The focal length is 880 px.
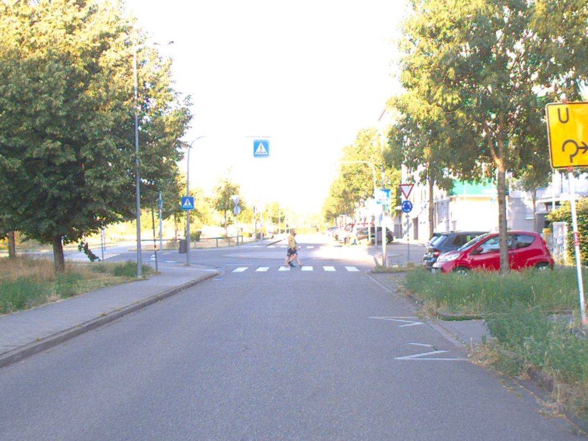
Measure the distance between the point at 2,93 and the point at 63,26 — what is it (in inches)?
109

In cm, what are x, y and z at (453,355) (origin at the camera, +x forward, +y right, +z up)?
(1088, 201, -162)

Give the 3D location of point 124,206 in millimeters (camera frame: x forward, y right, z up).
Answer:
(29772, -5682, 432)

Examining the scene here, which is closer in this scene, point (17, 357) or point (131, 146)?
point (17, 357)

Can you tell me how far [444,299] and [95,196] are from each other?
14229 mm

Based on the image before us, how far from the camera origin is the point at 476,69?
2033 centimetres

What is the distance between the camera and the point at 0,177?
26.6m

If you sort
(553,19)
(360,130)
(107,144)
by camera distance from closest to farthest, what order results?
(553,19) → (107,144) → (360,130)

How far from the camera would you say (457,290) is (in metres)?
16.5

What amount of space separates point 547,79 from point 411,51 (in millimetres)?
3348

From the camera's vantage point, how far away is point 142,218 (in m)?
28.6

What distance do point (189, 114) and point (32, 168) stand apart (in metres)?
5.40

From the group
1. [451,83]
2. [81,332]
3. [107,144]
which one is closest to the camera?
[81,332]

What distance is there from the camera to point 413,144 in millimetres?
35029

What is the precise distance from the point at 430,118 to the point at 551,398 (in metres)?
14.7

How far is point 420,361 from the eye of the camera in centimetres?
1030

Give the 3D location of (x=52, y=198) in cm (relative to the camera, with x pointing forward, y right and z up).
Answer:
(2731, -742, 65)

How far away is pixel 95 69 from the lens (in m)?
28.3

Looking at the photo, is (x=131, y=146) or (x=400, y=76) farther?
(x=131, y=146)

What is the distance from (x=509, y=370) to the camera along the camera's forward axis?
376 inches

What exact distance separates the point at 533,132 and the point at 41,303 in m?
12.3

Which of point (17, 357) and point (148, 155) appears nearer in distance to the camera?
point (17, 357)

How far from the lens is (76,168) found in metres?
27.8
